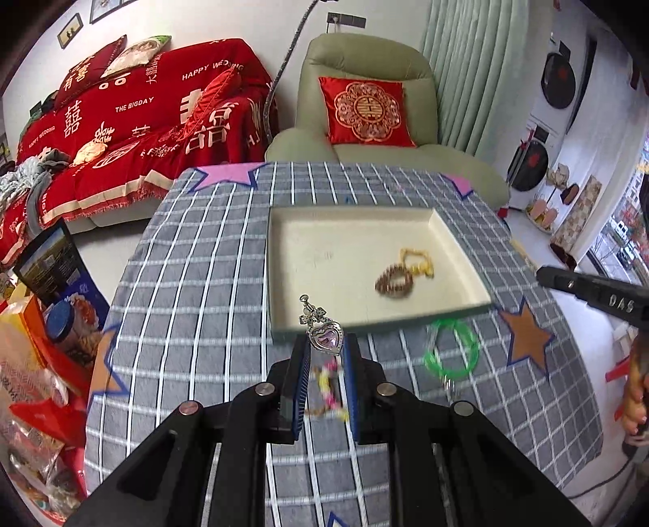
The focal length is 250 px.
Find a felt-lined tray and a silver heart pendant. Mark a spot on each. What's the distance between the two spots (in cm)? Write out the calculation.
Felt-lined tray: pixel (329, 255), depth ≈ 35.1 cm
Silver heart pendant: pixel (325, 337), depth ≈ 13.5 cm
Difference in the image plane ≈ 6.4 cm
Depth difference = 35.1 − 13.5 = 21.6 cm
Distance = √(difference in the image plane² + depth difference²) = √(6.4² + 21.6²) = 22.5 cm
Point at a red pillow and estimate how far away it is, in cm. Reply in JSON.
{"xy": [366, 112], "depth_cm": 92.2}
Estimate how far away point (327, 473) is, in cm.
17.8
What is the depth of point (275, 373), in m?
0.088
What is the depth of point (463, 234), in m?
0.433
